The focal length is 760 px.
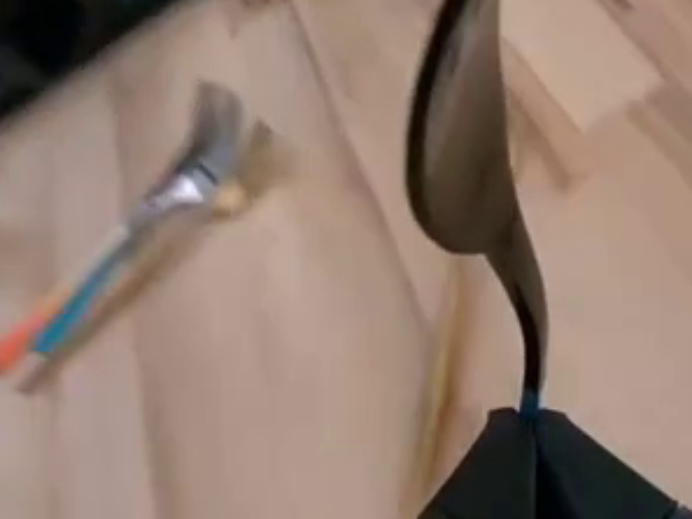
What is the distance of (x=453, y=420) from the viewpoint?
27.2 cm

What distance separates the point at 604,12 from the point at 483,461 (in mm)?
313

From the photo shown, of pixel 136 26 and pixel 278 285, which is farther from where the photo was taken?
pixel 136 26

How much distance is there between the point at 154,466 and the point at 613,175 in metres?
0.23

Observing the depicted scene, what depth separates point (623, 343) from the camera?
25.2 cm

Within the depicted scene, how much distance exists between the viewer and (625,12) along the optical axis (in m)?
0.34

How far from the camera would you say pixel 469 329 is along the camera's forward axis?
0.951 feet

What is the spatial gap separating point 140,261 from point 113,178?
0.09 meters

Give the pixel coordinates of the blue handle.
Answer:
(527,403)

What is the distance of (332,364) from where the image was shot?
316 millimetres

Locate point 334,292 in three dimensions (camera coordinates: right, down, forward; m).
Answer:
(-0.004, 0.015, 0.338)

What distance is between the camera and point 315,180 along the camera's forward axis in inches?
15.15

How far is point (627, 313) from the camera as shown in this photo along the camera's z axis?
25.8 centimetres

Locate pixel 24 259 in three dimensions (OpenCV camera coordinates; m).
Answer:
(-0.187, 0.001, 0.481)

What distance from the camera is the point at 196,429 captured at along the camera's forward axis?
336 millimetres

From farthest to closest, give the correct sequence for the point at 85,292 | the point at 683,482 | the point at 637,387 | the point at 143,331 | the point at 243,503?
1. the point at 85,292
2. the point at 143,331
3. the point at 243,503
4. the point at 637,387
5. the point at 683,482

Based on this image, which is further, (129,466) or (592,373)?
(129,466)

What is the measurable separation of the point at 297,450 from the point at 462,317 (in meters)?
0.08
